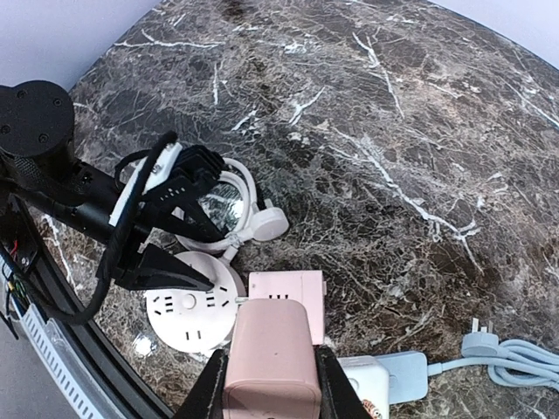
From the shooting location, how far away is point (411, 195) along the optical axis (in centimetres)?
29.1

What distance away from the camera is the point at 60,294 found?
13.25 inches

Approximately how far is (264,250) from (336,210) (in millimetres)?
85

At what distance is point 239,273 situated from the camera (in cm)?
30.1

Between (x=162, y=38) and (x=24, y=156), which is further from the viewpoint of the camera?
(x=162, y=38)

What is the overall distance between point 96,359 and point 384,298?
34.2cm

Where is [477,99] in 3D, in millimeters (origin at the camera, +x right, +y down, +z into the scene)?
(268, -144, 310)

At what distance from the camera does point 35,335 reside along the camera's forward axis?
322 mm

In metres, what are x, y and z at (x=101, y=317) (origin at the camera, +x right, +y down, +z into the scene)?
(-0.210, 0.132, 0.314)

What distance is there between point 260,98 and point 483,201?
297 millimetres

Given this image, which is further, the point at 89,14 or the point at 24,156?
the point at 89,14

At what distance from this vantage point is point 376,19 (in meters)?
0.39

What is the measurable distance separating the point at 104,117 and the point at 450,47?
55.7 cm

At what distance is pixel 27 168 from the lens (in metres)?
0.14

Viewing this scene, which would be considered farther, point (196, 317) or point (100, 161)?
point (100, 161)

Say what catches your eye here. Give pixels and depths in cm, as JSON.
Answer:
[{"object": "pink plug block", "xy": [271, 349], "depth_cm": 8.1}]

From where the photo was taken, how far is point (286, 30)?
16.12 inches

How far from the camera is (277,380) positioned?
70mm
